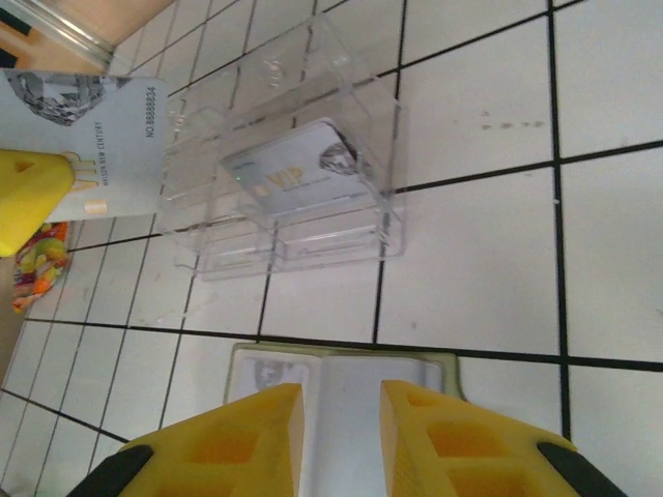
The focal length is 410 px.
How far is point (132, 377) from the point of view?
15.22 inches

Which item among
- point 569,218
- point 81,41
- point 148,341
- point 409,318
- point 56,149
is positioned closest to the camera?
point 56,149

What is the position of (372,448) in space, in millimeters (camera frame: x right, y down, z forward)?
(22, 104, 216)

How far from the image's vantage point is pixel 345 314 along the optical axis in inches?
10.31

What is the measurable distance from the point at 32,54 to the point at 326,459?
0.849m

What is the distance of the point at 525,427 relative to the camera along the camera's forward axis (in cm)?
6.7

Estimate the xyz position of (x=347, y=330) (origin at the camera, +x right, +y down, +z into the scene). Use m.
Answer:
(0.010, 0.049, 0.257)

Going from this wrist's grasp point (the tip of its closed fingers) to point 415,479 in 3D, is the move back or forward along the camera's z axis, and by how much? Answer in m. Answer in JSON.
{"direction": "back", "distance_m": 0.038}

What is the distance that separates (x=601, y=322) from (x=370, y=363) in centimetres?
11.4

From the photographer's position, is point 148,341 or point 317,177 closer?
point 317,177

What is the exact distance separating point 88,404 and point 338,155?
0.383 metres

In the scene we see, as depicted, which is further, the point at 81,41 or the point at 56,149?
the point at 81,41

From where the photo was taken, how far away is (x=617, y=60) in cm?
20.7

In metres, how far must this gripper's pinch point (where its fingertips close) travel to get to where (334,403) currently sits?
0.150

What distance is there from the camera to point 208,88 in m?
0.467

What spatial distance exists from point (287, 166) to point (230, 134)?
0.187 m

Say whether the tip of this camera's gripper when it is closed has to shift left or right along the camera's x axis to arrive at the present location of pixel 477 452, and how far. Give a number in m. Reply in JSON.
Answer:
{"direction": "right", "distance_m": 0.023}

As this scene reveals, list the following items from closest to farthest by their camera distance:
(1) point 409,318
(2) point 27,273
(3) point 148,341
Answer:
(1) point 409,318, (3) point 148,341, (2) point 27,273

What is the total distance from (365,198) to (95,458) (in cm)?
35.8

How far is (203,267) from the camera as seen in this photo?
36.9 centimetres

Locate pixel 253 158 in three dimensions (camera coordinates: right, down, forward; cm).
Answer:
(-4.8, -5.7, 25.0)

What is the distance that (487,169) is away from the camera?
0.232m

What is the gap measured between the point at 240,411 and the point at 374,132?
0.818 feet

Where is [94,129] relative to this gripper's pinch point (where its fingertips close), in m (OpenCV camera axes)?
(-0.084, -0.077, 0.047)

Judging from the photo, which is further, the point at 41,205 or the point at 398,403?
the point at 41,205

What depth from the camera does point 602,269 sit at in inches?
7.25

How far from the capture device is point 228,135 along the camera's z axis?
40.6 cm
